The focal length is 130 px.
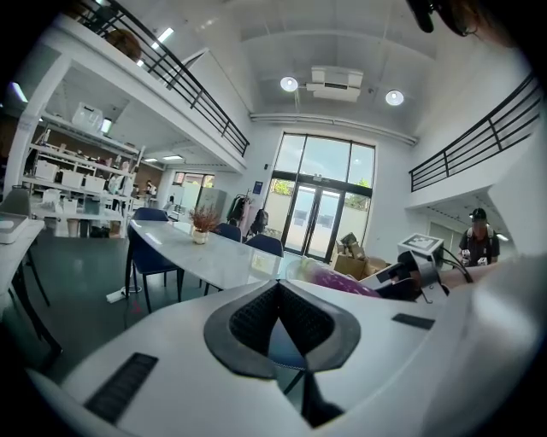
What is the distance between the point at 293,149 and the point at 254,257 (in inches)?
186.79

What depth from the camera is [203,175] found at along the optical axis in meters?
5.354

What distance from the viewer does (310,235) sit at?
4.146 m

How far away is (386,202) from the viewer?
3384 millimetres

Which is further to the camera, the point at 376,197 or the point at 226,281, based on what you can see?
the point at 376,197

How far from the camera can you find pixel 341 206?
13.058ft

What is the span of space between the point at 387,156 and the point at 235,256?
5524 millimetres

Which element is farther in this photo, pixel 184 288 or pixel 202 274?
pixel 184 288

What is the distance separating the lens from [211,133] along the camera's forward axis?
279.8 centimetres

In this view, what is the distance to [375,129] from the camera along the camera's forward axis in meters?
3.262

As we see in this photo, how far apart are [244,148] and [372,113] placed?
16.660ft

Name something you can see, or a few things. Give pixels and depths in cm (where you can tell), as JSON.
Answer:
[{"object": "table", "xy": [214, 256], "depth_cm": 67.7}, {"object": "eggplant", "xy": [334, 278]}]

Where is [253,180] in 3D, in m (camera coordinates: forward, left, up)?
(4.535, 0.801, 1.365)

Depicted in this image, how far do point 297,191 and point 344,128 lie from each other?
9.971 ft

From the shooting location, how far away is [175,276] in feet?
4.327

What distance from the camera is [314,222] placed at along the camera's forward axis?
13.656 ft

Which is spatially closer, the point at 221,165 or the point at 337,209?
the point at 337,209

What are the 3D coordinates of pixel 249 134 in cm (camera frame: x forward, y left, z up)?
(470.2, 104.7, 343.8)
